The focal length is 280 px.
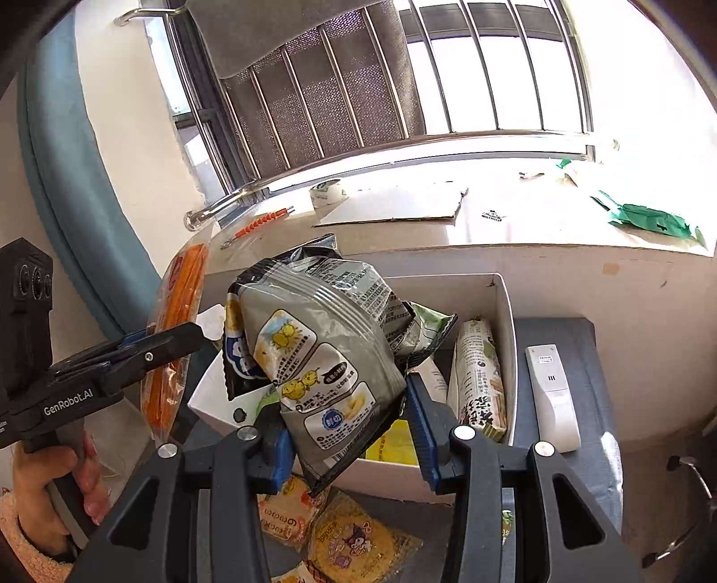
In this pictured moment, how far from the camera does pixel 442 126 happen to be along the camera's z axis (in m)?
0.58

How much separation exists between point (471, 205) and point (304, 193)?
0.60 metres

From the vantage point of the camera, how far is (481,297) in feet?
0.92

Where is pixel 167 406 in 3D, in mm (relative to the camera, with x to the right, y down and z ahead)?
(-112, 58, 131)

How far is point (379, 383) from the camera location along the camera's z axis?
94 mm

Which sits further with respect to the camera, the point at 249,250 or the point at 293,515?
the point at 249,250

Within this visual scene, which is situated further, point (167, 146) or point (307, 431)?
point (167, 146)

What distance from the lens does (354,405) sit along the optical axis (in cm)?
8.9

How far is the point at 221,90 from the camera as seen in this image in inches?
24.25

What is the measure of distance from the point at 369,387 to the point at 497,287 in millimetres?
229

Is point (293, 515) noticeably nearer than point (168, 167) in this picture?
Yes

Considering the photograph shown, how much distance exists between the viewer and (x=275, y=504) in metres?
0.23

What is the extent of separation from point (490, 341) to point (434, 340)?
16.4cm

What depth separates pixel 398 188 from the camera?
1.896 ft

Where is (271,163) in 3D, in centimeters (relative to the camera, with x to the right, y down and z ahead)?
(-27.1, -48.5, 79.1)

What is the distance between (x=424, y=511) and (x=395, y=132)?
796mm

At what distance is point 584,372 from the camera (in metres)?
0.25

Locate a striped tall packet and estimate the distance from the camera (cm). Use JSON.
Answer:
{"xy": [477, 381], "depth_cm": 20.3}
